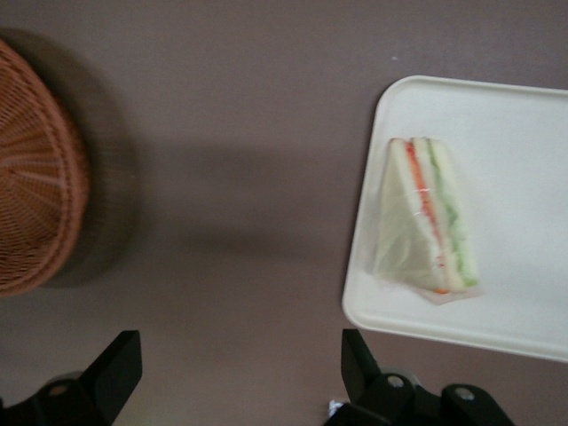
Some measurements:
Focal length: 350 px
1. How far is point (316,384) from me, looking through this camera, in metres? Leave out the unit.
0.429
2. How far is point (193,369) from me, looking through this camera, in metres? Leave out the unit.
0.448
3. How far is point (180,190) from me, looking through this camera, in metres? Leave out the unit.
0.379
4. How far is point (245,352) from me, looking through this camera, in metres? Leave out the unit.
0.429
